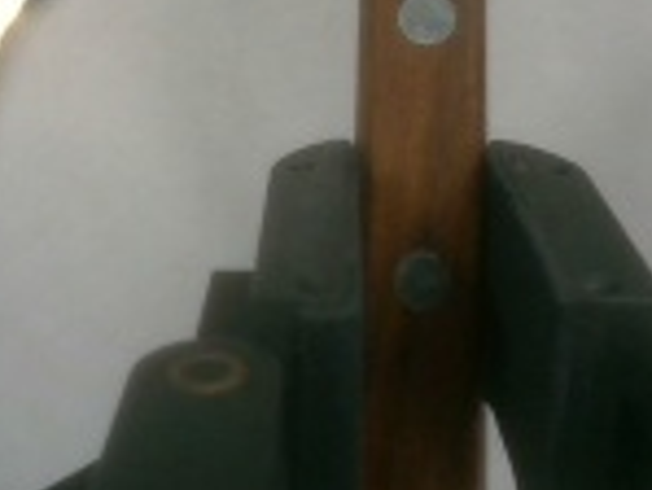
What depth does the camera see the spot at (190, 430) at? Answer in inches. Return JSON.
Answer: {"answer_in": 2.4}
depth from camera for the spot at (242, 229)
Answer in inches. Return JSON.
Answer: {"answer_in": 6.6}
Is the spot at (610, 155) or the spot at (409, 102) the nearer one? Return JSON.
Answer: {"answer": "spot at (409, 102)"}
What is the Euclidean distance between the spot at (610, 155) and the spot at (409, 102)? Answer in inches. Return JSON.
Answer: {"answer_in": 3.9}
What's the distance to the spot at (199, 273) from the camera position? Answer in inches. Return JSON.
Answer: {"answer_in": 6.6}
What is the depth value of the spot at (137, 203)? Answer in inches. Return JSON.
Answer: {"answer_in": 6.6}
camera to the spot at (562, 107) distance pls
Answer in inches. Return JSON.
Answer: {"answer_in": 6.8}
